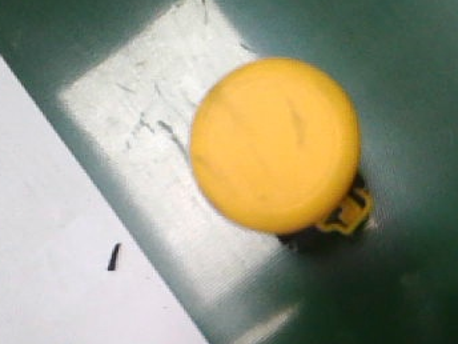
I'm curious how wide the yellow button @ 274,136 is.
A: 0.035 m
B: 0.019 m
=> A: 0.035 m
